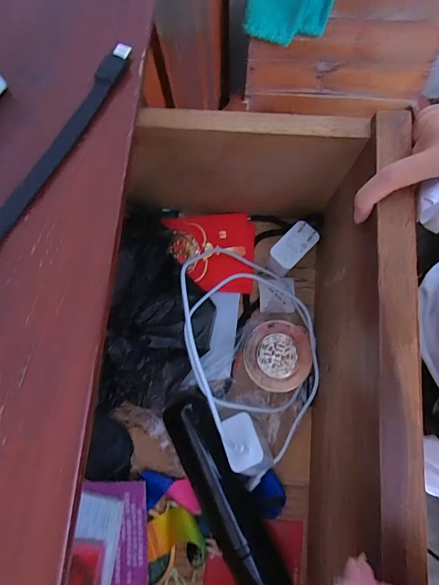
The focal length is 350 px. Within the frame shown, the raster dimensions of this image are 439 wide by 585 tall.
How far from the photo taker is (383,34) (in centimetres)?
72.6

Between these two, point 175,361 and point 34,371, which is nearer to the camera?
point 34,371

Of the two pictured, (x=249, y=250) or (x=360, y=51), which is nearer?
(x=249, y=250)

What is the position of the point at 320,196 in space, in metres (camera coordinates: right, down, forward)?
(0.103, -0.100, 0.351)

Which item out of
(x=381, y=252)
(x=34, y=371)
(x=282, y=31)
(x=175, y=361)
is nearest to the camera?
(x=34, y=371)

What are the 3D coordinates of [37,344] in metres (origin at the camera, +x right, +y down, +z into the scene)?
(-0.086, 0.023, 0.167)

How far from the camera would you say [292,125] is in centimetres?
25.0

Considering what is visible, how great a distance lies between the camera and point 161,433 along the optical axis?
0.37m

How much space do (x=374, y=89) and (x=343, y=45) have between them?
14.2 centimetres

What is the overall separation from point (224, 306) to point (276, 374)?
10.1cm

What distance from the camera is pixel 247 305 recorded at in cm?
39.2

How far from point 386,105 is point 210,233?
29.47 inches

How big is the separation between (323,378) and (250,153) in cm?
21.2

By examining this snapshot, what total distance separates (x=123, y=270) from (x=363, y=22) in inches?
30.28

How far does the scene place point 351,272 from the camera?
0.945ft

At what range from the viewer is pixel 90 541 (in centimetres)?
34.5

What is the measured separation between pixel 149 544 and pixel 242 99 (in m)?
0.89

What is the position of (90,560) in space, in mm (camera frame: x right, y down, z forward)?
(-120, 246, 344)

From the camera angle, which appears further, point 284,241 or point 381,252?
point 284,241

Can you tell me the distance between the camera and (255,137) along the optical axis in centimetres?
25.4

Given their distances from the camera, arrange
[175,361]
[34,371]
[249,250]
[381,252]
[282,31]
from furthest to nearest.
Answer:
[282,31] → [249,250] → [175,361] → [381,252] → [34,371]

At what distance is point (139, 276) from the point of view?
350 mm

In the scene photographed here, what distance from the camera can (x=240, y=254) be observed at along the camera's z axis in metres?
0.39
